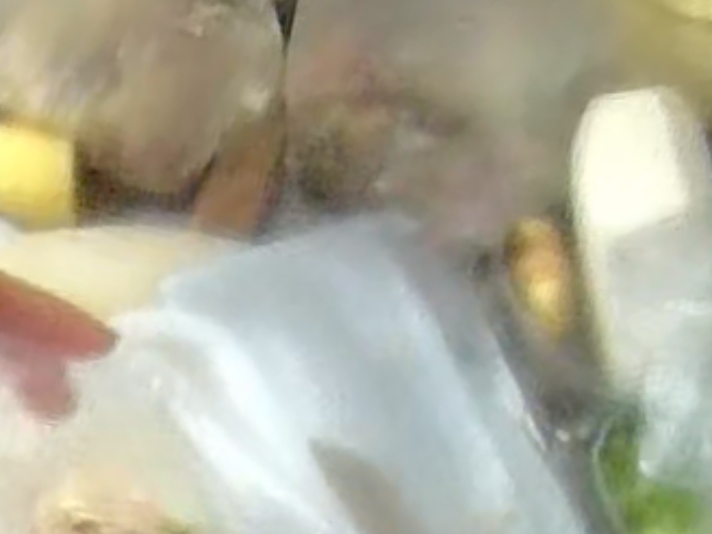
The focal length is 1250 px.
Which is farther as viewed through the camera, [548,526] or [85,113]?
[85,113]

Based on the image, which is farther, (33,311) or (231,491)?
(231,491)

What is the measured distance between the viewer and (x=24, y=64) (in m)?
0.598

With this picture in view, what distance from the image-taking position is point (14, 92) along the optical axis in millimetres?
607

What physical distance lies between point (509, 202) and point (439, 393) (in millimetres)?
110

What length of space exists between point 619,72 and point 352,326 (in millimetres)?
166

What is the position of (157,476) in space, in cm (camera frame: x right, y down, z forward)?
(-7.1, 7.5, 44.0)

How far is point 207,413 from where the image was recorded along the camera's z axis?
381mm

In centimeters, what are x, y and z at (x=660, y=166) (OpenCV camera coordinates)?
(12.3, -4.1, 52.5)

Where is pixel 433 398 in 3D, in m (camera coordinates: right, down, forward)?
(0.032, 0.056, 0.530)

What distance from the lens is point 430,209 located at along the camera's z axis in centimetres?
61.9

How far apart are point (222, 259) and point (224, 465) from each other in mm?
206

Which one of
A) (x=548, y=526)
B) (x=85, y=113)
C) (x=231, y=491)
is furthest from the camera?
(x=85, y=113)

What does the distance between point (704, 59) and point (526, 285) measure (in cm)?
13.7

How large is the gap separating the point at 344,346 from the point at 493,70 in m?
0.166

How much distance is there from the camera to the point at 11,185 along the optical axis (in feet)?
1.996

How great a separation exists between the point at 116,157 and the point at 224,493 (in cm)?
24.3

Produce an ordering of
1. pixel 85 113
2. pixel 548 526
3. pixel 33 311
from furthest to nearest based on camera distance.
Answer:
1. pixel 85 113
2. pixel 548 526
3. pixel 33 311

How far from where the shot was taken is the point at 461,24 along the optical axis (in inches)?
25.46

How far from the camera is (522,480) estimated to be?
0.515 m

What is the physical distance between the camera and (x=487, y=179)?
23.65 inches

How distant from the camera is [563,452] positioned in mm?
558

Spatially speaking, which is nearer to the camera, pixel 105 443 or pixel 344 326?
pixel 105 443
